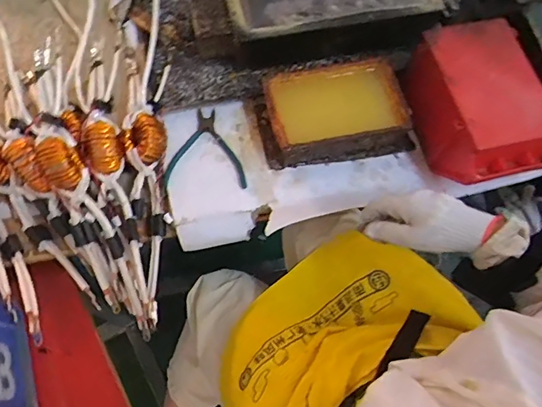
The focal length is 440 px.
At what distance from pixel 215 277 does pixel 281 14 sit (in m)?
0.46

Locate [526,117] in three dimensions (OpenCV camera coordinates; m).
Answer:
(0.345, -0.116, 0.600)

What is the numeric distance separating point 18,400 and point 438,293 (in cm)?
59.9

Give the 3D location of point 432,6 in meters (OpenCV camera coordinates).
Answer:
(0.268, -0.328, 0.740)

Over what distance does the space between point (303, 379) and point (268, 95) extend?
0.41 metres

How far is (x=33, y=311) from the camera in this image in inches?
23.19

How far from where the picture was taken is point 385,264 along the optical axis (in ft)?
2.10

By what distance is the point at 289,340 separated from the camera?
0.64m

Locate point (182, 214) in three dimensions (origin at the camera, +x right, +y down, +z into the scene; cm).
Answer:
(-13.0, 1.7, 65.0)

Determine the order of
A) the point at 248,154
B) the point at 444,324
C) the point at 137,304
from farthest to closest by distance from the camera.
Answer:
the point at 248,154, the point at 137,304, the point at 444,324

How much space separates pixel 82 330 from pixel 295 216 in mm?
360

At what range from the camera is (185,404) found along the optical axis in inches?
31.33

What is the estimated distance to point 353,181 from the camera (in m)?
0.69

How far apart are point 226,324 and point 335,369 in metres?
0.24

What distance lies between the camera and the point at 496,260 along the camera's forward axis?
1.514ft

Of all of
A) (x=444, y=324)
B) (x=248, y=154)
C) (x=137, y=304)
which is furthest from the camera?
(x=248, y=154)

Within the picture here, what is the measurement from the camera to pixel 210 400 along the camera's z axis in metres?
0.79

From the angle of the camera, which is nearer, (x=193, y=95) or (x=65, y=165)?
(x=65, y=165)

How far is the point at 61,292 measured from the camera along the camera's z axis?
0.65m

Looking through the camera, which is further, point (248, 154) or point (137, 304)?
point (248, 154)

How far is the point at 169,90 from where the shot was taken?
0.74 m

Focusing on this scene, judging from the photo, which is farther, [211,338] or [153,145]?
[211,338]

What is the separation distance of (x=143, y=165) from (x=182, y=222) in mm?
104
